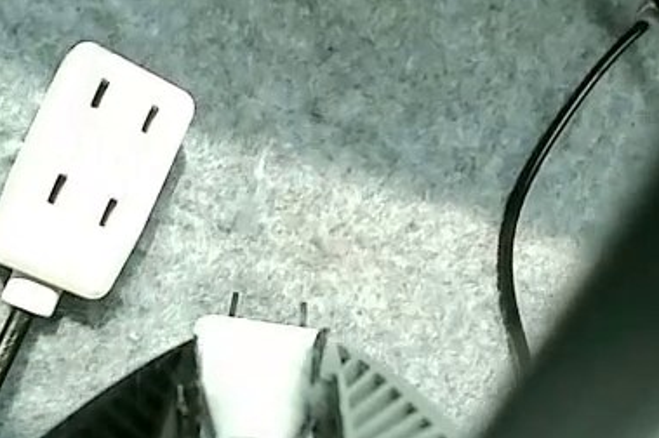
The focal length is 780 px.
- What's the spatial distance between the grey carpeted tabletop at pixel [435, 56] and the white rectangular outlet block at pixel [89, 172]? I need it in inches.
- My estimate is 4.1 in.
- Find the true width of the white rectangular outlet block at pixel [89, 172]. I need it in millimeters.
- That'd be about 34 mm.
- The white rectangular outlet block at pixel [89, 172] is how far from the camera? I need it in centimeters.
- Depth: 19.0 cm.
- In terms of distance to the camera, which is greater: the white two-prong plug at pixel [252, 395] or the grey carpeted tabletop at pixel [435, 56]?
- The grey carpeted tabletop lies farther out.
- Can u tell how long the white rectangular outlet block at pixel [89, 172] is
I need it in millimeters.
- It's 57 mm long.
